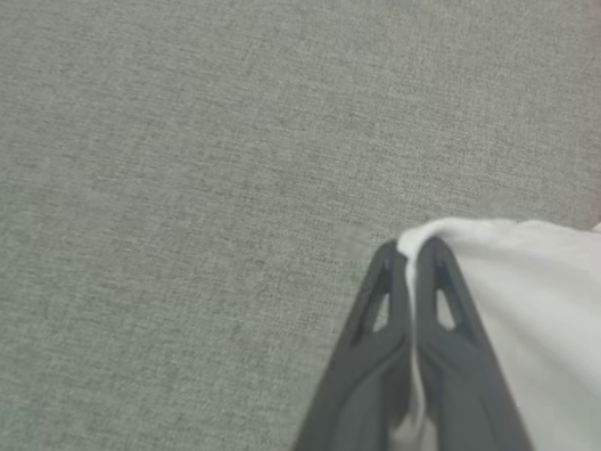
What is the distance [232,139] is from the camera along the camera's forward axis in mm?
217

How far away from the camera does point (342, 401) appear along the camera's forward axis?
7.1 centimetres

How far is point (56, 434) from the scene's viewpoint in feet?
0.573

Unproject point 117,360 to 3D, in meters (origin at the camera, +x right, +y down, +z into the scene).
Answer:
(-0.053, 0.040, 0.182)

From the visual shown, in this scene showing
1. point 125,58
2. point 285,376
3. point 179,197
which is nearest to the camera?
point 285,376

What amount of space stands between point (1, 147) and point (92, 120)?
0.101 feet

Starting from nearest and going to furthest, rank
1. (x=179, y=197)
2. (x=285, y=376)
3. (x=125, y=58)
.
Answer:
(x=285, y=376) < (x=179, y=197) < (x=125, y=58)

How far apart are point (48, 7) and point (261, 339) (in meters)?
0.179

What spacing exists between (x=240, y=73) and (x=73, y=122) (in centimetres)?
6.3

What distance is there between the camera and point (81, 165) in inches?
8.50

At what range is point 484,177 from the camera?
0.201 metres

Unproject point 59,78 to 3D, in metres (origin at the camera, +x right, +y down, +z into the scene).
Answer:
(-0.091, -0.057, 0.238)

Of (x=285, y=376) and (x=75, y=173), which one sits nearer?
(x=285, y=376)

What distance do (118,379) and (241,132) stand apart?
9.4cm

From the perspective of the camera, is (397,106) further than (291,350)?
Yes

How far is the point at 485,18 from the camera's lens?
0.817 ft

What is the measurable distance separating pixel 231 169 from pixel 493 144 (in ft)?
0.325

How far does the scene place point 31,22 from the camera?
0.846ft

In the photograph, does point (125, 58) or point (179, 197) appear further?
point (125, 58)

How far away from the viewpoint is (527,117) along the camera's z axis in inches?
8.43

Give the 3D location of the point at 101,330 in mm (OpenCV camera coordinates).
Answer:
(-59, 32, 187)

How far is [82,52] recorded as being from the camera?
245 mm

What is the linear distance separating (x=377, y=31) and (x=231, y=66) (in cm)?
6.5
